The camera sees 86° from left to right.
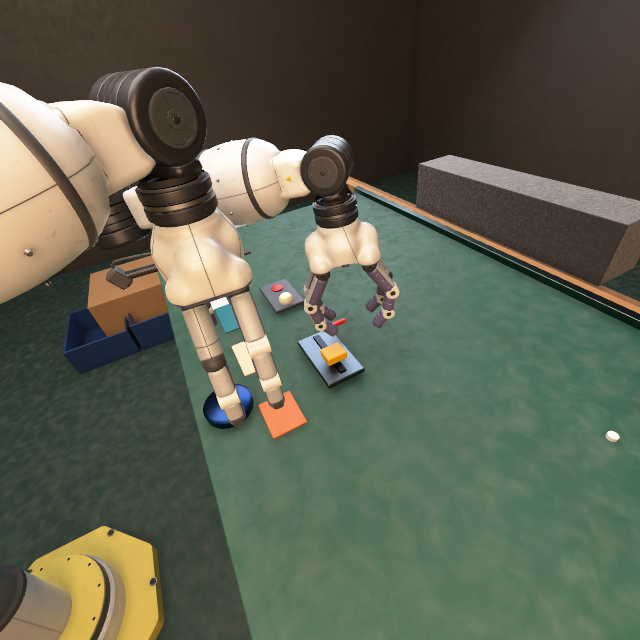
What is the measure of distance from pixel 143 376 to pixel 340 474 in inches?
66.58

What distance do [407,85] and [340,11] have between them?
1010 millimetres

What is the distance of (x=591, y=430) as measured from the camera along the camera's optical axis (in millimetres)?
652

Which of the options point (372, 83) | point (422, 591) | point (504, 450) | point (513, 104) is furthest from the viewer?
point (372, 83)

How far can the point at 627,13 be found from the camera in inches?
79.94

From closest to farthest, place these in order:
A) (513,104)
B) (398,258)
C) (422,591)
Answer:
(422,591) → (398,258) → (513,104)

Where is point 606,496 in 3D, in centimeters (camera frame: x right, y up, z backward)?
(47.5, -29.3, -56.3)

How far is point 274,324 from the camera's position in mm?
1011

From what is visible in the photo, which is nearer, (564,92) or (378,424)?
(378,424)

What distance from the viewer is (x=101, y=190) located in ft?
0.935

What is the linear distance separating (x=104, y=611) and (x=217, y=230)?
1256mm

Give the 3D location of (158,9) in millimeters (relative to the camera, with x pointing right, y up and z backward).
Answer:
(-1181, 2270, -2479)

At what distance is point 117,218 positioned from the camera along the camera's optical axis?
67.5cm

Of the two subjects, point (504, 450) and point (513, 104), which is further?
point (513, 104)

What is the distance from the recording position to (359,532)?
563 millimetres

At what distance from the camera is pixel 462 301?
99.4 centimetres

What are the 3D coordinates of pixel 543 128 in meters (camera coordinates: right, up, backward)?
(1.765, 1.512, -2.678)

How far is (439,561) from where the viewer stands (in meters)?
0.520

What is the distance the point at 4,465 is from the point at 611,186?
401.7 cm

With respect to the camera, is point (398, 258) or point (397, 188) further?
point (397, 188)

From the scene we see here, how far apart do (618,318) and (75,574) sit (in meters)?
1.752

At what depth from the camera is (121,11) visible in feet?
7.877

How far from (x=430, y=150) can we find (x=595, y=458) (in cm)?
391.8
